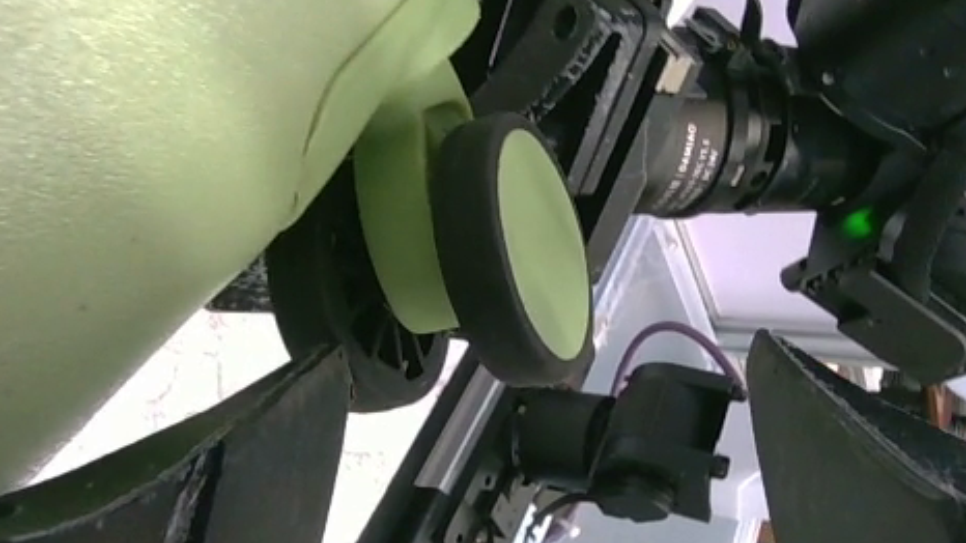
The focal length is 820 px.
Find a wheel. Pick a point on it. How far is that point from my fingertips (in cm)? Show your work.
Where the fingertips would meet: pixel (543, 352), depth ≈ 14.9 cm
Wheel: pixel (510, 247), depth ≈ 13.6 cm
Ahead = object depth − fingertip depth = 13.6 − 14.9 = -1.3 cm
Right of the fingertips ≈ -0.5 cm
Down from the fingertips ≈ -1.9 cm
Total distance = √(ahead² + right² + down²) = √((-1.3)² + (-0.5)² + (-1.9)²) = 2.4 cm
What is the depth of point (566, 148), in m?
0.191
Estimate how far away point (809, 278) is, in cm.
27.9
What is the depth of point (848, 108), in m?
0.238
